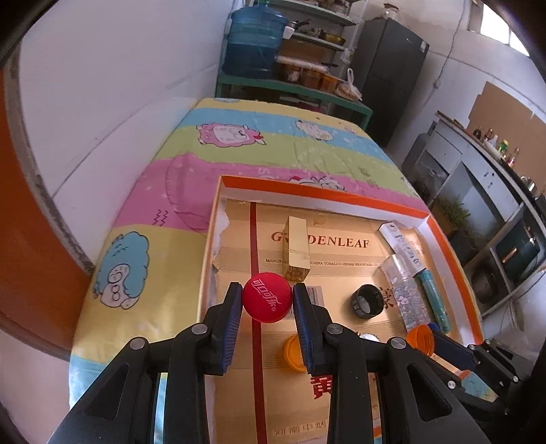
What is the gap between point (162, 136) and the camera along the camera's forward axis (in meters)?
0.29

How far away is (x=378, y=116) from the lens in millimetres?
1722

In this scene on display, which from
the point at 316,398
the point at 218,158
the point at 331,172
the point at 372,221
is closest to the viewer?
the point at 316,398

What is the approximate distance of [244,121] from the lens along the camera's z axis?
0.39 m

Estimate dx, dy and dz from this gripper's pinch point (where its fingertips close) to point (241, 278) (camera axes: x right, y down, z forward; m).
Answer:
(-0.021, -0.001, 0.028)

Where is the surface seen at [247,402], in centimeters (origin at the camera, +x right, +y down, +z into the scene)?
(-1.4, 11.1, 10.5)

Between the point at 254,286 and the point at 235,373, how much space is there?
0.210 feet

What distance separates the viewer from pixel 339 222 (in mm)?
232

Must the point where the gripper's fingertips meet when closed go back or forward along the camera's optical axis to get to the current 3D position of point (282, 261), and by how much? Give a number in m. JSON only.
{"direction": "forward", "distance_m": 0.049}

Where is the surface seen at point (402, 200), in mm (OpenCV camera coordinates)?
(241, -60, 321)

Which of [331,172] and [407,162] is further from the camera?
[407,162]

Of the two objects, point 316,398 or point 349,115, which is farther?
point 349,115

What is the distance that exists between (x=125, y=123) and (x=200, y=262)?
6.95 inches

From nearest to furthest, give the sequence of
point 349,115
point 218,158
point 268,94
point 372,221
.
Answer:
1. point 372,221
2. point 218,158
3. point 268,94
4. point 349,115

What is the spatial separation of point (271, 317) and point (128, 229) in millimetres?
158

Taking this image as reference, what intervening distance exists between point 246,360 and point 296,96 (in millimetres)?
1871

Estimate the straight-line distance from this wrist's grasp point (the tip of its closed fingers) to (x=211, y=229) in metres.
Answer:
0.06

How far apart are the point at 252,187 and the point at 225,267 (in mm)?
89

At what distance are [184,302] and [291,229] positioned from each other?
109mm

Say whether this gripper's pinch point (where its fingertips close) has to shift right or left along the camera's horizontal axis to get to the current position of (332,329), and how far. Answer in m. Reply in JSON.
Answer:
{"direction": "right", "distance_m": 0.026}

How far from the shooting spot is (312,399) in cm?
11.3

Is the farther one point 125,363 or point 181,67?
point 181,67

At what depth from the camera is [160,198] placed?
0.21m

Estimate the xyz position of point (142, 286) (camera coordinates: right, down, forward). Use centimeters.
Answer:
(-10.1, 4.2, 14.2)

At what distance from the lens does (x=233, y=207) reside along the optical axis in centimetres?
21.2

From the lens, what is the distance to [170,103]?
0.29m

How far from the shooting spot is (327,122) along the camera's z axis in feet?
1.68
